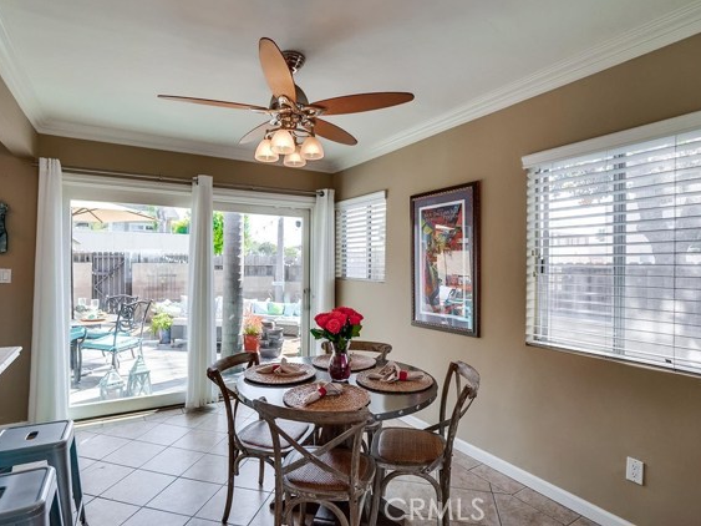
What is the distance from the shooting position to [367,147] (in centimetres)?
412

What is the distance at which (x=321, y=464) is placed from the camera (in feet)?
5.61

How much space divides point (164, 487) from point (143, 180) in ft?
8.71

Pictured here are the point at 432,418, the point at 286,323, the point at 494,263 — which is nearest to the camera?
the point at 494,263

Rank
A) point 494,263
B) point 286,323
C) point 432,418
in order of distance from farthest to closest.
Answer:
1. point 286,323
2. point 432,418
3. point 494,263

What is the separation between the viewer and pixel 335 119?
333 cm

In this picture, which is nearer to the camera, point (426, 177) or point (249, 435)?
point (249, 435)

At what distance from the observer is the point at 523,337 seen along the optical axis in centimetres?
273

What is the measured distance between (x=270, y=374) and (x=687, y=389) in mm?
2097

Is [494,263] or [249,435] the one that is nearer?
[249,435]

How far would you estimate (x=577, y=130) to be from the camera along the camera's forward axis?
246 centimetres

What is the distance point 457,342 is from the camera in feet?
10.5

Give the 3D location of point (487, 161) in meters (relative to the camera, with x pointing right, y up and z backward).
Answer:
(1.00, 0.75, -2.99)

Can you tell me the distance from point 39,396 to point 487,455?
3565 mm

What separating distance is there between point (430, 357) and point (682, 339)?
69.6 inches

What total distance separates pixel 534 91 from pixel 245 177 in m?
2.83

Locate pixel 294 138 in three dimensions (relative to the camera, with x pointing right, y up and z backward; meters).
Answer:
(-0.31, 0.68, -2.19)

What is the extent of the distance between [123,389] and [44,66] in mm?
2827

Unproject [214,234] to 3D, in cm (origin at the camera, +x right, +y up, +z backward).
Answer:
(-143, 30, -415)

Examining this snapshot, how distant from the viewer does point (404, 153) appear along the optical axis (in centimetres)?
379

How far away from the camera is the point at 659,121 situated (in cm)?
209

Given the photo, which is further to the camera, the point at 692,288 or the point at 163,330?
the point at 163,330

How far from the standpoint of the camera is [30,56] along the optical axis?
227 cm
